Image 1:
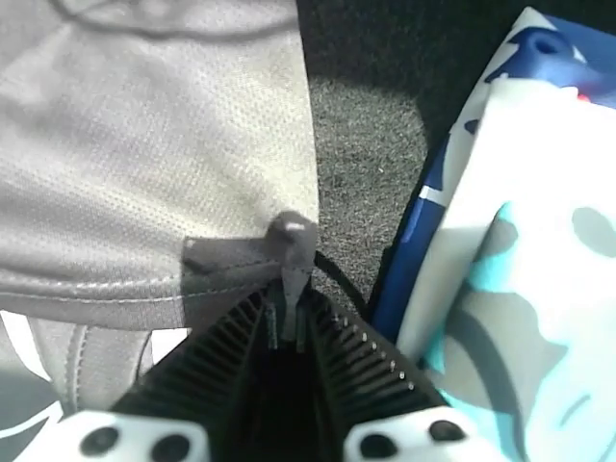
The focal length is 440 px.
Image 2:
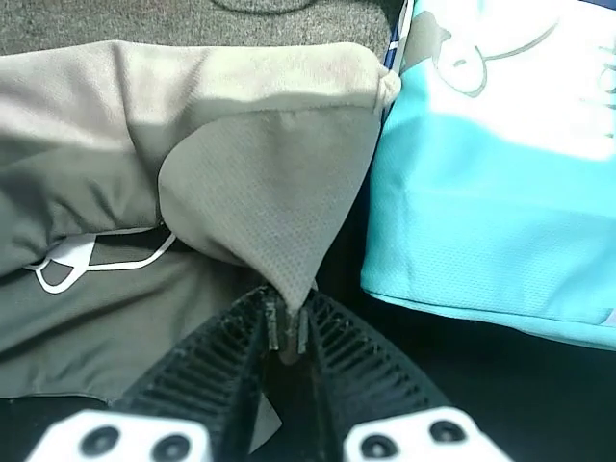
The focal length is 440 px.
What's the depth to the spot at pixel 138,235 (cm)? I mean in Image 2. 22.1 cm
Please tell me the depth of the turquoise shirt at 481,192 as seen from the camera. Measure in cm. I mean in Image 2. 17.5 cm
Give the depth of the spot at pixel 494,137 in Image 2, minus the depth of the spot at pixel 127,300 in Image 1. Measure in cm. 4.3 cm
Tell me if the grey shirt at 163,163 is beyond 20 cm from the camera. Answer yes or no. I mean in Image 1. no
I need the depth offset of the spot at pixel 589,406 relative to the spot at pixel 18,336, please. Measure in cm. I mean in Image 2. 6.1 cm
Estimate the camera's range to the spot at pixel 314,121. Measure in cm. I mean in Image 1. 13.6 cm
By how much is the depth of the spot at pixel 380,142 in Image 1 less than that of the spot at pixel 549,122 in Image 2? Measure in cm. 4.6 cm
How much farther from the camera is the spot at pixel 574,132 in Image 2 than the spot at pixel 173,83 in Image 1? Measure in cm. 6.2 cm
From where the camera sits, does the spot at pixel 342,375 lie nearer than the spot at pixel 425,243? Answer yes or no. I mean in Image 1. yes
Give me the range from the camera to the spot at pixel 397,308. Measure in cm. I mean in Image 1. 13.7 cm
